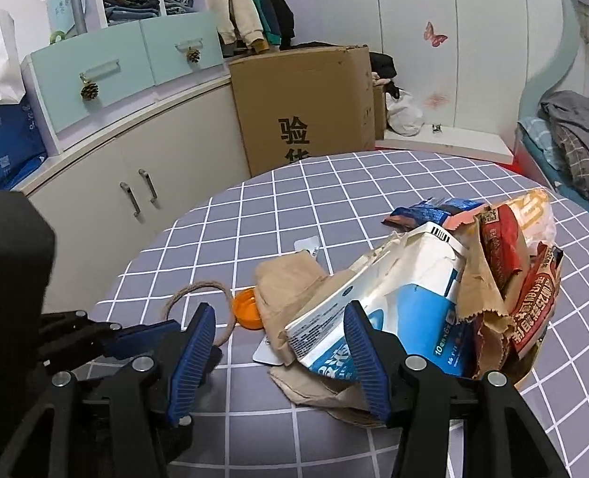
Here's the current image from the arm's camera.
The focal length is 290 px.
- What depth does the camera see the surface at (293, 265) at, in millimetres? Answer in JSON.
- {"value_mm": 197}
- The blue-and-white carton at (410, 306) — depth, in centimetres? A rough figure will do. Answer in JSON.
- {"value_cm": 13}
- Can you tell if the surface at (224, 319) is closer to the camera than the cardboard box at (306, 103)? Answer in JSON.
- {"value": true}
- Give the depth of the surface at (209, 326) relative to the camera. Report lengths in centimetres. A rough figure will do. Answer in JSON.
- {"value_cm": 10}
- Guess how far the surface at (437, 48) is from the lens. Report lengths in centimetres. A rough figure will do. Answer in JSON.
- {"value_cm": 108}
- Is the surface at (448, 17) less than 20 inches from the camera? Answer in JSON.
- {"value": false}
